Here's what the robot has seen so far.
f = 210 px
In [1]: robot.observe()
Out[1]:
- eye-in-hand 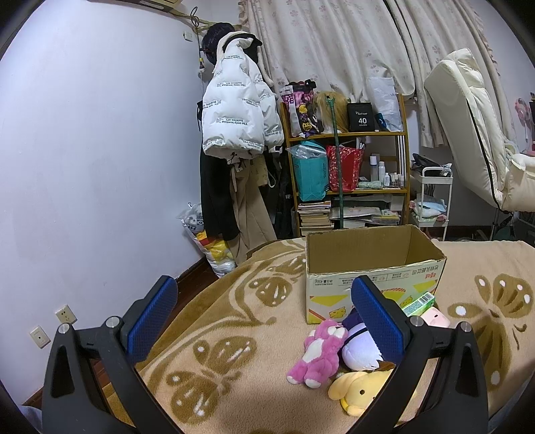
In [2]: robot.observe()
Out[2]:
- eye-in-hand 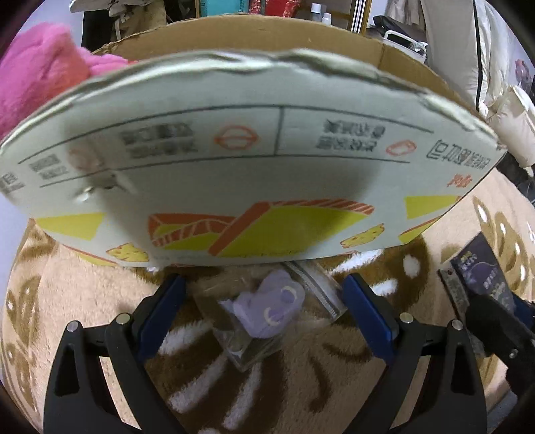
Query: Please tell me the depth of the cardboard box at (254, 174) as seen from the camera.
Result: 2.2 in.
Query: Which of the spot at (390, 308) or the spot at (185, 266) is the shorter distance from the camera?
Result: The spot at (390, 308).
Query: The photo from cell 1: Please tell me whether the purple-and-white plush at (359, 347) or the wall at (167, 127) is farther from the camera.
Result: The wall.
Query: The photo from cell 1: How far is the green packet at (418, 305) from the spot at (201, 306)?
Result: 19.1 in.
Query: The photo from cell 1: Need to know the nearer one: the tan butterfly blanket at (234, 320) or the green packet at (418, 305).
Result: The green packet.
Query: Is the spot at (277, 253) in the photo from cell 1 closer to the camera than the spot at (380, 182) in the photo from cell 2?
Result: Nope.
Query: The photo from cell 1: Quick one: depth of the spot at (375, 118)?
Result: 37.1 in.
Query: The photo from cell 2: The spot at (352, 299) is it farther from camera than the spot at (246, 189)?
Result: Yep.
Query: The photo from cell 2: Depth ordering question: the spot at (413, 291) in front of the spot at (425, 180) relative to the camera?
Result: Nope.
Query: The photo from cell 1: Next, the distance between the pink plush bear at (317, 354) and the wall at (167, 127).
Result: 49.0 in.
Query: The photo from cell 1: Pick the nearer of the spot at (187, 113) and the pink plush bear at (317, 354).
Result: The pink plush bear at (317, 354).
